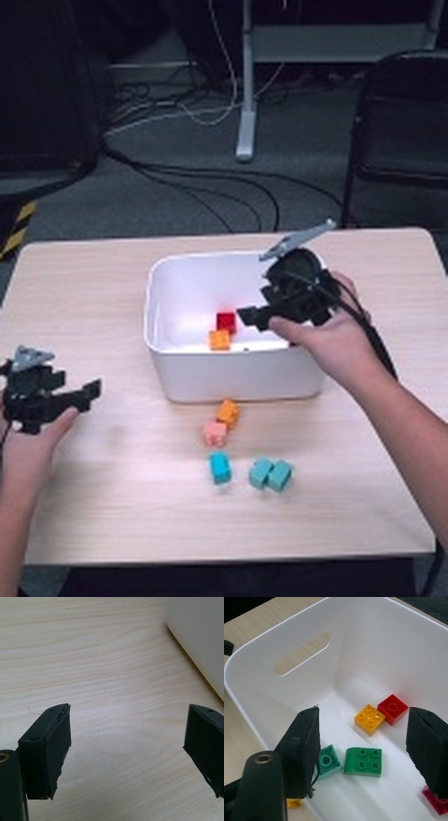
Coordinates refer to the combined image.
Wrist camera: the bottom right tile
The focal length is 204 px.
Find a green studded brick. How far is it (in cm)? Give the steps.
Pixel: (363, 762)
Edge pixels: (345, 760), (381, 763)
Span in the image = √((381 − 345)² + (763 − 760)²) = 36 px
Actual span ≈ 4.6 cm
Depth = focal length × actual span ÷ span in the image = 204 × 4.6 ÷ 36 = 26.1 cm
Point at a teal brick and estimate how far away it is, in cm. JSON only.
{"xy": [328, 760], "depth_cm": 25.7}
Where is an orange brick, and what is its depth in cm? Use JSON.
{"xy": [370, 719], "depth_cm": 28.1}
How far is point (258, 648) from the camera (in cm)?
19.8
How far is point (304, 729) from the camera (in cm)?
7.9
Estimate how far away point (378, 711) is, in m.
0.287
